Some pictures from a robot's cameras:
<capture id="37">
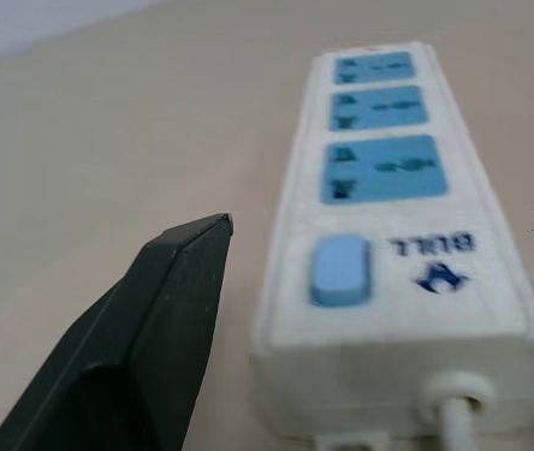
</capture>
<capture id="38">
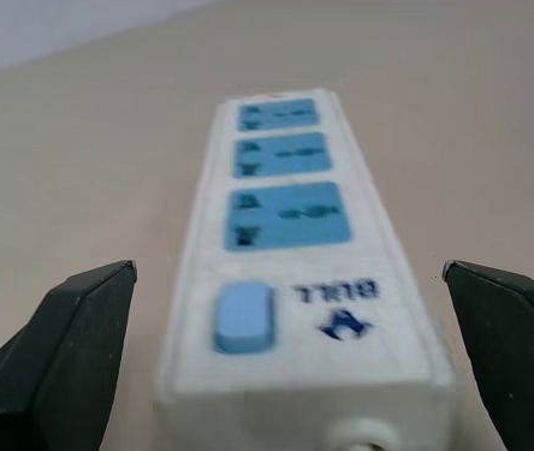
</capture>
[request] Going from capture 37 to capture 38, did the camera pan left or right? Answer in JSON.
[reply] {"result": "right"}
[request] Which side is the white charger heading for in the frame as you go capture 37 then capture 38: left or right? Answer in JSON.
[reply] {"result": "left"}
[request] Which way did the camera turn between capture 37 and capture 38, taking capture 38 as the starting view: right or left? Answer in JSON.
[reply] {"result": "left"}
